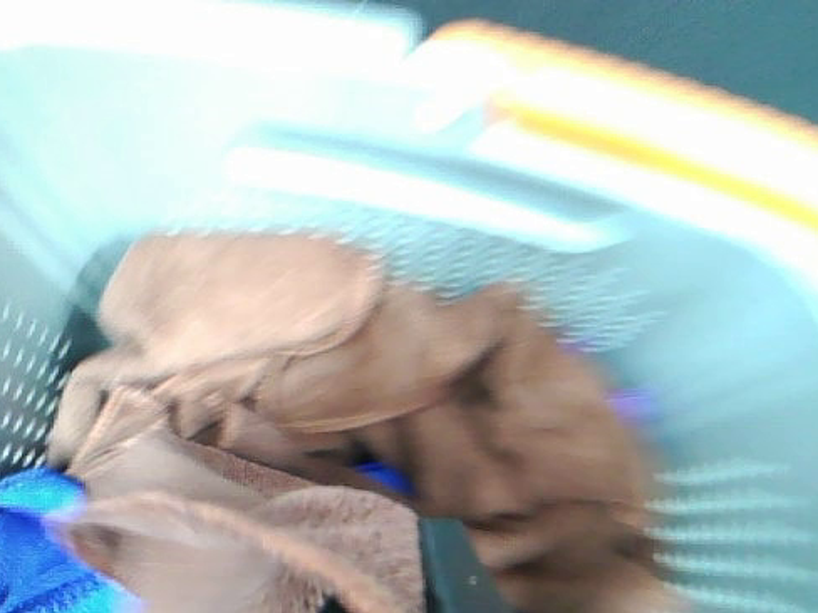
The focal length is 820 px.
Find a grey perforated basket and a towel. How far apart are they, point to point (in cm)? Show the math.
Grey perforated basket: at (24, 163), depth ≈ 23.1 cm
Towel: at (460, 394), depth ≈ 30.9 cm
Difference across the image ≈ 14.2 cm
Depth difference = 30.9 - 23.1 = 7.8 cm
Total distance = √(difference across the image² + depth difference²) = √(14.2² + 7.8²) = 16.2 cm
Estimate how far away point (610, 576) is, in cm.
29.5
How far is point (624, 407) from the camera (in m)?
0.314
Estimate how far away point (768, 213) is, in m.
0.208
